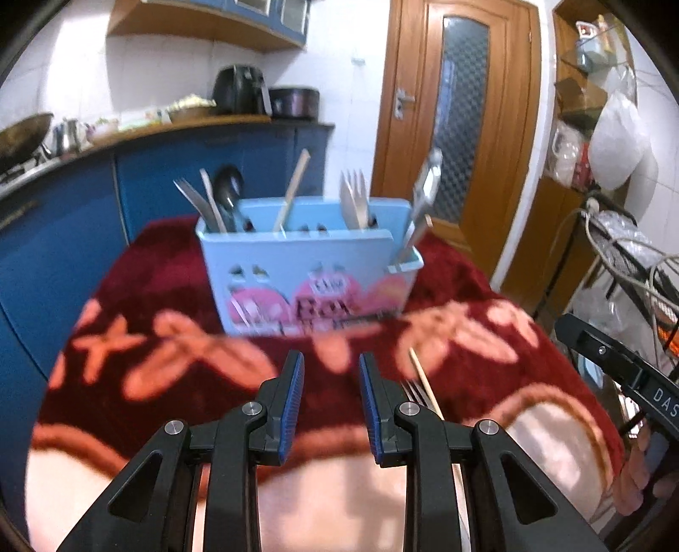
Answer this for the image: the wooden door at (462, 127) closer to the camera than the utensil holder at (305, 271)? Reply YES or NO.
NO
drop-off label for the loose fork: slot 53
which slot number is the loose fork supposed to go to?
the loose fork should go to slot 53.
How much further away from here is the tabletop at (488, 297) than the loose chopstick at (424, 381), in millimeters? Reply in plain English.
The difference in camera distance, the tabletop at (488, 297) minus the loose chopstick at (424, 381), is 123 mm.
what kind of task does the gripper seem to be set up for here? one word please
sorting
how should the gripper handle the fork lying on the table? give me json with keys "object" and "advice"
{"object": "fork", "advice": "grip it by the handle and lift gently so the cloth doesn't snag"}
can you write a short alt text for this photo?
a black two-jaw gripper faces a light blue box of utensils on a red patterned cloth in a kitchen.
Give me the range from the camera to the spot at (358, 198). Give it in millimeters. Reply in plain English.
From the look of it, the spot at (358, 198) is 230 mm from the camera.
